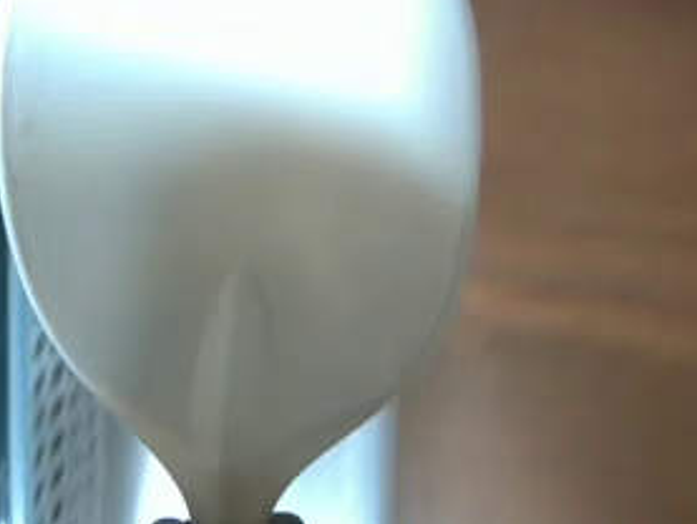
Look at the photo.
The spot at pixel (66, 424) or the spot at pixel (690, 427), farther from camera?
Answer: The spot at pixel (690, 427)
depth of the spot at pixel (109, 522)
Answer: Around 33.3 centimetres
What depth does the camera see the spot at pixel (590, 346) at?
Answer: Around 34.6 centimetres
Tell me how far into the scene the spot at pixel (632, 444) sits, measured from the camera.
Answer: Around 35.0 centimetres
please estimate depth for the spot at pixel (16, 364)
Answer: Around 25.3 centimetres
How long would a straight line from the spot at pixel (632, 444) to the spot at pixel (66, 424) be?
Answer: Around 22.5 centimetres
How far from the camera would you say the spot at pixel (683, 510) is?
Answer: Around 35.3 centimetres
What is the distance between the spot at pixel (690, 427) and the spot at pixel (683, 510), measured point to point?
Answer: Around 3.5 centimetres
